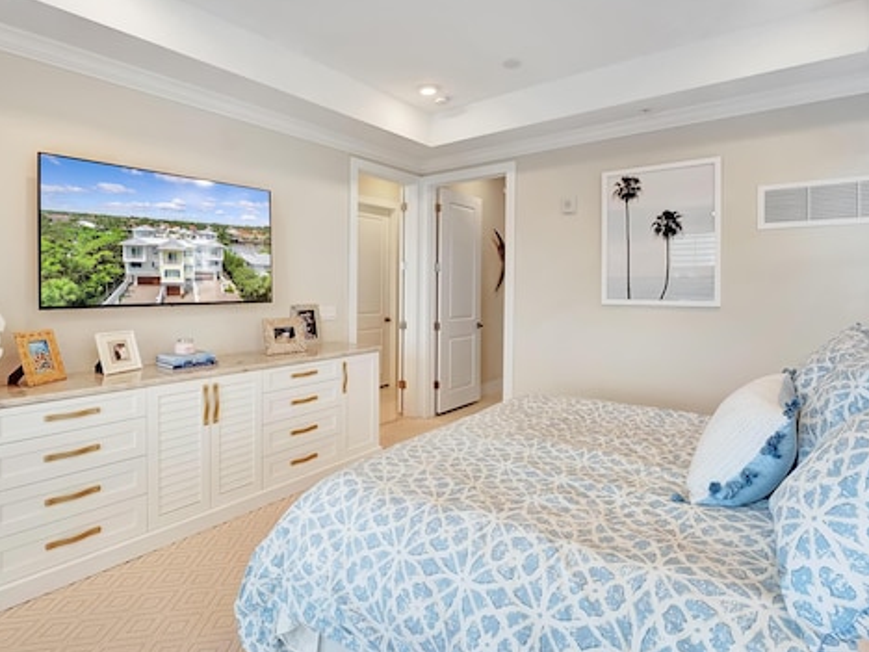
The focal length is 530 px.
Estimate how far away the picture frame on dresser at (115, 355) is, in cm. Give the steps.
Endpoints: (113, 331), (122, 373)
Physical size: about 22.2 cm
Apparent size = sqrt((122 - 113)^2 + (373 - 331)^2) = 43 px
Depth = focal length * physical size / apparent size = 530 * 22.2 / 43 = 273.6 cm
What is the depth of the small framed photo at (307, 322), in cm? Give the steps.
Endpoints: (307, 304), (307, 342)
Physical size: about 28.0 cm
Apparent size = 342 - 304 = 38 px
Depth = focal length * physical size / apparent size = 530 * 28.0 / 38 = 390.5 cm
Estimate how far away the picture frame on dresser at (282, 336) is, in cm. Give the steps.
Endpoints: (263, 336), (306, 336)
Physical size: about 28.4 cm
Apparent size = 306 - 263 = 43 px
Depth = focal length * physical size / apparent size = 530 * 28.4 / 43 = 350.0 cm
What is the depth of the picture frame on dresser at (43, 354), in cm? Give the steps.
Endpoints: (36, 330), (45, 384)
Physical size: about 24.9 cm
Apparent size = sqrt((45 - 36)^2 + (384 - 330)^2) = 55 px
Depth = focal length * physical size / apparent size = 530 * 24.9 / 55 = 239.9 cm
